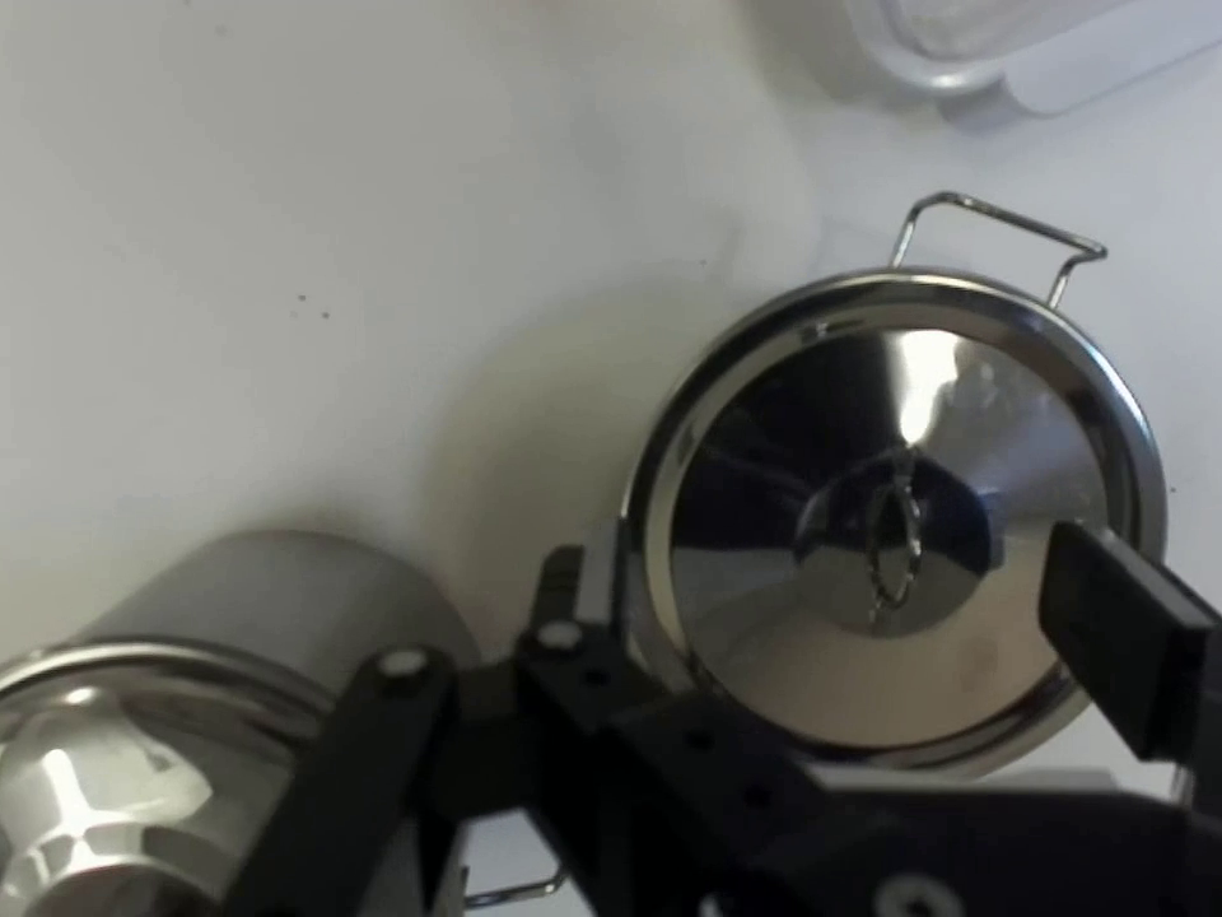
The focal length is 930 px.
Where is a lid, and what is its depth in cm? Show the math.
Pixel: (901, 422)
Endpoints: (789, 730), (1009, 286)
Apparent size = √((1009 − 789)² + (730 − 286)²) = 496 px
Real size ≈ 8.9 cm
Distance from the camera = focal length × real size / apparent size = 930 × 8.9 / 496 = 16.7 cm
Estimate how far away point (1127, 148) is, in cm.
19.4
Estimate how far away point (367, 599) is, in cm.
19.2
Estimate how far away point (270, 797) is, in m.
0.148
